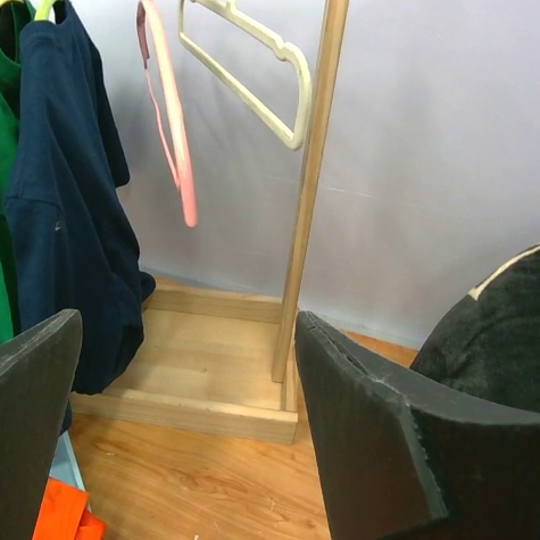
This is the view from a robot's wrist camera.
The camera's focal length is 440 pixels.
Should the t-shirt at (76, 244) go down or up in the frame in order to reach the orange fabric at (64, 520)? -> Down.
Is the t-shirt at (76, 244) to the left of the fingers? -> Yep.
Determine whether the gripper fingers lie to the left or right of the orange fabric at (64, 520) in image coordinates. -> Right.
